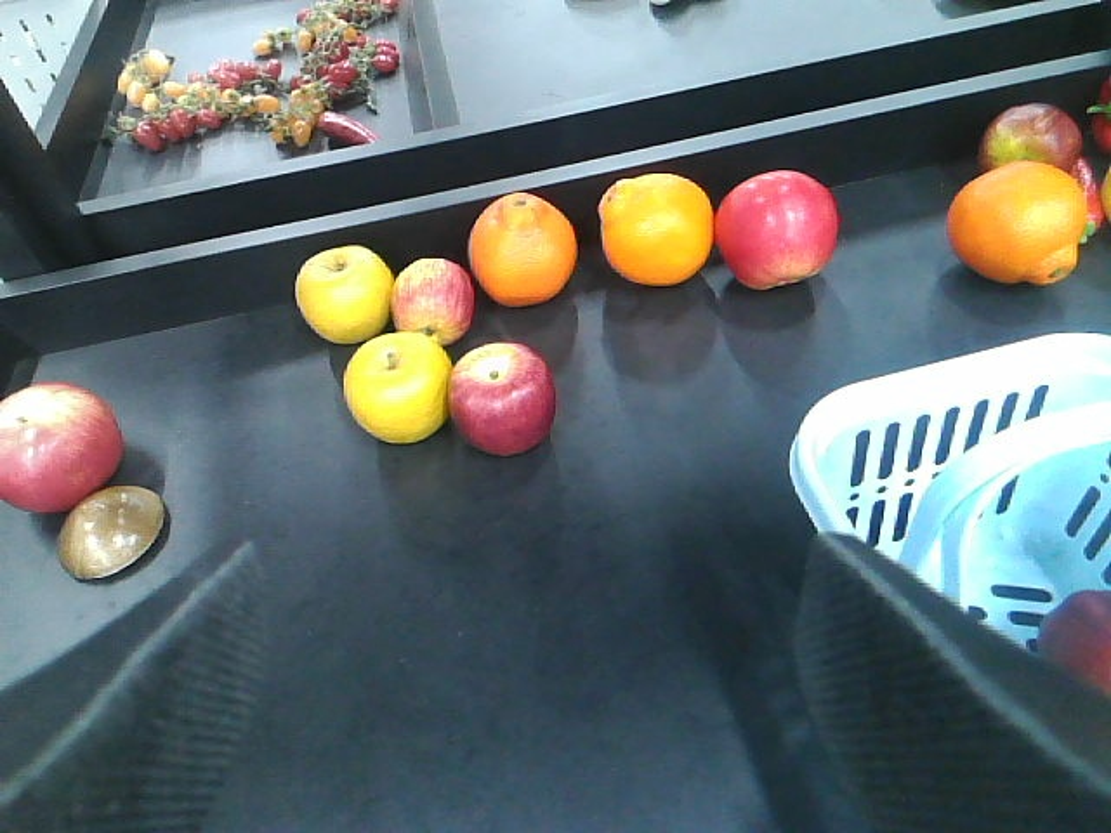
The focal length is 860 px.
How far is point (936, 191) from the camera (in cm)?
77.0
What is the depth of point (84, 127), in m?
0.999
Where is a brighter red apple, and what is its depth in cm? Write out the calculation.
Location: (59, 432)
Endpoints: (61, 382), (61, 511)
Size in pixels = 511 − 382 = 129 px
True size ≈ 9.1 cm
Depth = focal length × true size / size in pixels = 860 × 9.1 / 129 = 60.7 cm
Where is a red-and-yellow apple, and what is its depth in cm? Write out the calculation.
Location: (434, 287)
Endpoints: (395, 285), (472, 311)
Size in pixels = √((472 − 395)² + (311 − 285)²) = 81 px
True size ≈ 6.5 cm
Depth = focal length × true size / size in pixels = 860 × 6.5 / 81 = 69.0 cm
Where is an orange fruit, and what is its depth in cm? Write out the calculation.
Location: (1016, 221)
Endpoints: (1016, 162), (1016, 282)
Size in pixels = 282 − 162 = 120 px
True size ≈ 8.8 cm
Depth = focal length × true size / size in pixels = 860 × 8.8 / 120 = 63.1 cm
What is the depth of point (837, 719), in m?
0.110
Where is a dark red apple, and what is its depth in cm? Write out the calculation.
Location: (776, 224)
Endpoints: (716, 243), (837, 213)
Size in pixels = √((837 − 716)² + (243 − 213)²) = 125 px
True size ≈ 9.3 cm
Depth = focal length × true size / size in pixels = 860 × 9.3 / 125 = 64.0 cm
